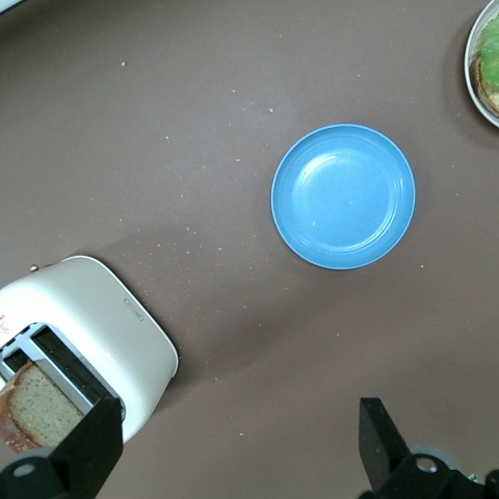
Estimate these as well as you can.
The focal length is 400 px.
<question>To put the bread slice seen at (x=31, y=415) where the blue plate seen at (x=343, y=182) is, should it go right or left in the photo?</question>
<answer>Right.</answer>
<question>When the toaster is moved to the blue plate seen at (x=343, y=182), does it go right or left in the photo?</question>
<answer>Right.</answer>
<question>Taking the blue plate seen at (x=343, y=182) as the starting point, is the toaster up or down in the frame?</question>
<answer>Down.</answer>
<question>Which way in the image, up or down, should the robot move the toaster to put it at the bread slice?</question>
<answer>Down.</answer>
